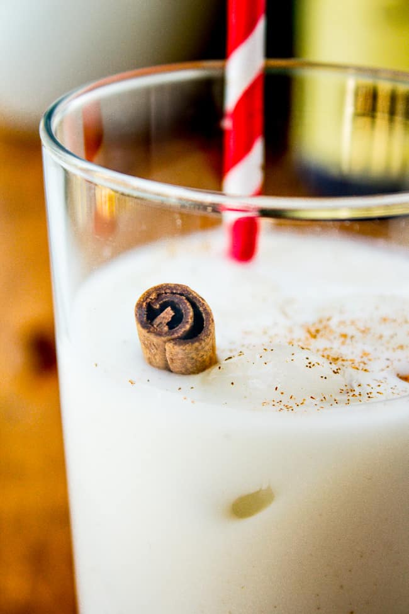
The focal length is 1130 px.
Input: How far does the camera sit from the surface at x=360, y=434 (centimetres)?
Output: It's about 18.0 cm away.
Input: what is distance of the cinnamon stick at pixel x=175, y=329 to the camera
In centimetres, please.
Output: The cinnamon stick at pixel x=175, y=329 sits about 18.7 cm away.
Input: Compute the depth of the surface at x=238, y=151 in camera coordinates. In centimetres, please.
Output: 24.0 cm from the camera.
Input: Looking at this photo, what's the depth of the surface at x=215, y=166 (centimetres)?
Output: I'd say 27.9 cm.
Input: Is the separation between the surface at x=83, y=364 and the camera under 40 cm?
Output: yes
